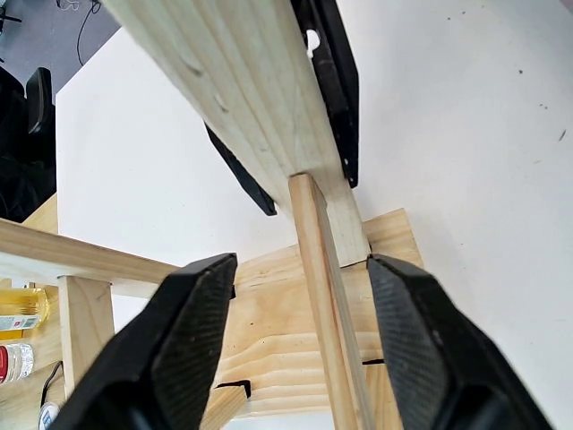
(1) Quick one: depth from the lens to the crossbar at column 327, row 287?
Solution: 4 inches
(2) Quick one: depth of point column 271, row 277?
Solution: 10 inches
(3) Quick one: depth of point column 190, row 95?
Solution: 3 inches
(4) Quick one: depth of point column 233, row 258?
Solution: 4 inches
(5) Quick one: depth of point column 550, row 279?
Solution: 7 inches
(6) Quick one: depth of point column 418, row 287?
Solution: 3 inches
